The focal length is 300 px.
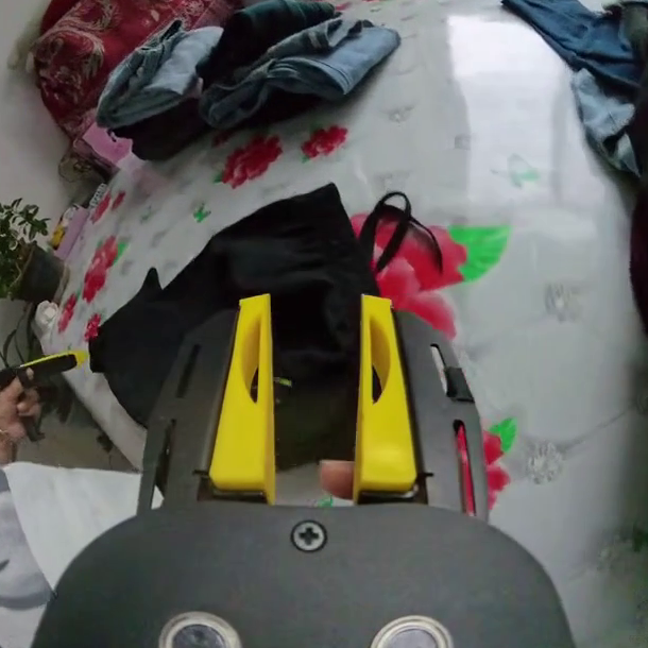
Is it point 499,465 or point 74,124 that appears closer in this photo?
point 499,465

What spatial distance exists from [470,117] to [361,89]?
0.699ft

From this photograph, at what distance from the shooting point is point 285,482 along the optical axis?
0.28 m

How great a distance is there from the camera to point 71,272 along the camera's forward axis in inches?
31.45

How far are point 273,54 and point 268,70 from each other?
0.111ft

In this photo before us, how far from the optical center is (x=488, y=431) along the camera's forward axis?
0.22m

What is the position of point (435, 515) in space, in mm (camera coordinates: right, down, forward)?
(22, 37, 50)

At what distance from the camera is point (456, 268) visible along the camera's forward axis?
273mm

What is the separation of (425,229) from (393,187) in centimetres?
7.8

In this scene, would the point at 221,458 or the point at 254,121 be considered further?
the point at 254,121

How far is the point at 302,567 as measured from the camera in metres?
0.04

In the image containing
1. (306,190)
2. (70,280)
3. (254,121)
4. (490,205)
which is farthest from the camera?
(70,280)

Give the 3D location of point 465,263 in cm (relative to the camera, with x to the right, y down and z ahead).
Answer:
(13.8, -5.6, 27.0)

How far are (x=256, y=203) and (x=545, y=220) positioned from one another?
1.283 ft

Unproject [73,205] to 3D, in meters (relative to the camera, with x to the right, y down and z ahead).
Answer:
(-1.069, -0.502, 0.937)

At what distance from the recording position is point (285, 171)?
43.2 cm

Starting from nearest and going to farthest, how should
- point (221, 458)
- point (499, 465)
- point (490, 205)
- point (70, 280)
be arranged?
1. point (221, 458)
2. point (499, 465)
3. point (490, 205)
4. point (70, 280)

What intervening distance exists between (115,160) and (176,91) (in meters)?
0.67

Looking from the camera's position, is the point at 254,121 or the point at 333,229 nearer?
the point at 333,229

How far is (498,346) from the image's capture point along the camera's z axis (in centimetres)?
23.7

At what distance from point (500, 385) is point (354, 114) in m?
0.44

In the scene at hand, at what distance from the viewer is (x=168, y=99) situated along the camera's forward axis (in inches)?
18.76

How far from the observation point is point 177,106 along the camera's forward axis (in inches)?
20.33
